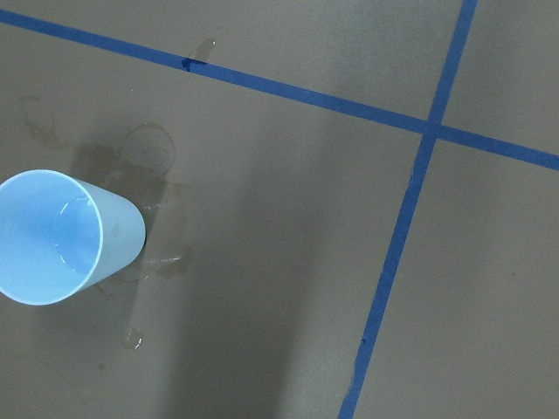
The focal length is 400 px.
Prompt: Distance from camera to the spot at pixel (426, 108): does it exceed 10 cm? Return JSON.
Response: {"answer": true}

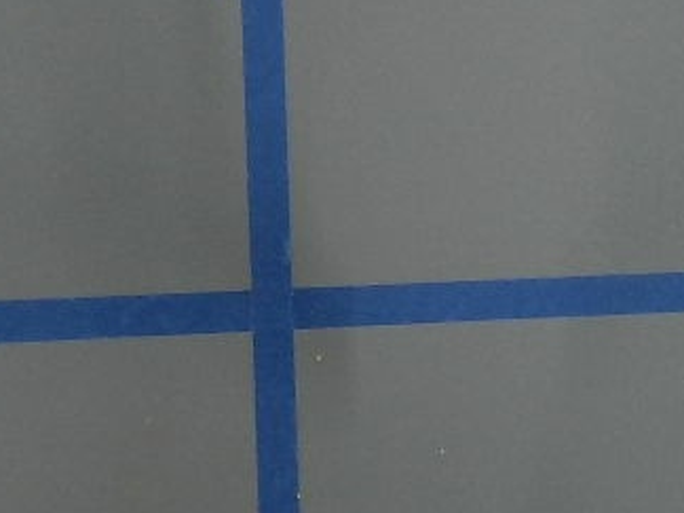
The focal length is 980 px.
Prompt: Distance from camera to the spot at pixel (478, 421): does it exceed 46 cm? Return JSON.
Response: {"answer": false}

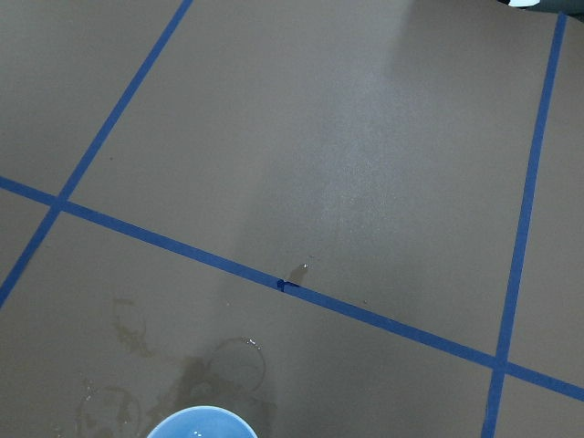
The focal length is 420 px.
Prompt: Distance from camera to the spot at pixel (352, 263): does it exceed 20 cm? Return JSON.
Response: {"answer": true}

